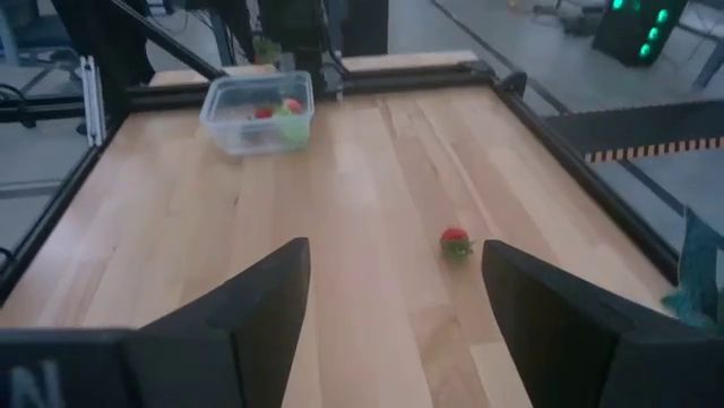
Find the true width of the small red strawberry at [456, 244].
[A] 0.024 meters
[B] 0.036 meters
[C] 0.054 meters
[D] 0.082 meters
B
